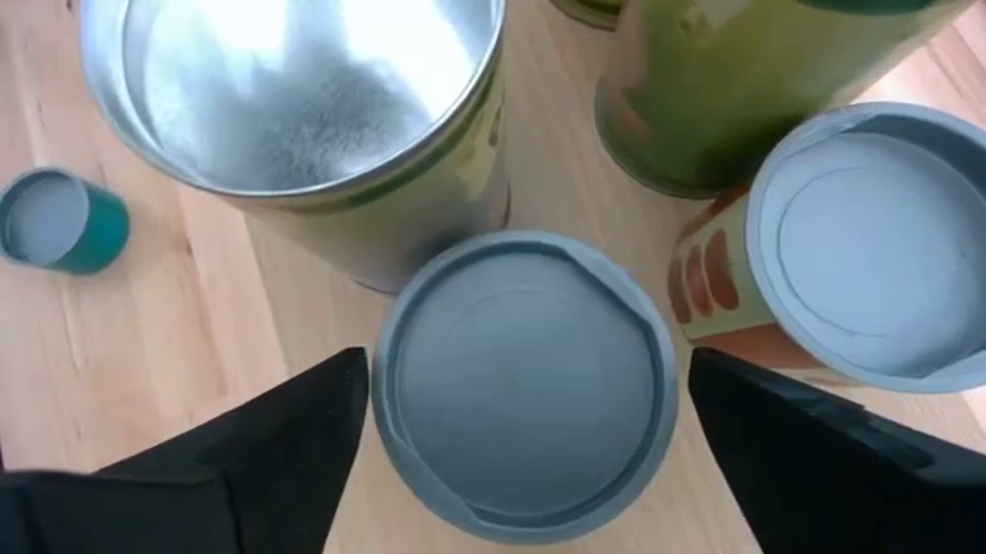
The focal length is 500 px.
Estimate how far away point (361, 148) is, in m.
0.076
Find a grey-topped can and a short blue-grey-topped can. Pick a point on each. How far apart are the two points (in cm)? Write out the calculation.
Grey-topped can: pixel (313, 106), depth ≈ 7.8 cm
Short blue-grey-topped can: pixel (63, 216), depth ≈ 31.1 cm
Difference in the image plane ≈ 24.0 cm
Depth difference = 31.1 - 7.8 = 23.3 cm
Distance = sqrt(difference in the image plane^2 + depth difference^2) = sqrt(24.0^2 + 23.3^2) = 33.4 cm
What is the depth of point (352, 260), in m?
0.112
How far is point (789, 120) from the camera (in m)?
0.120
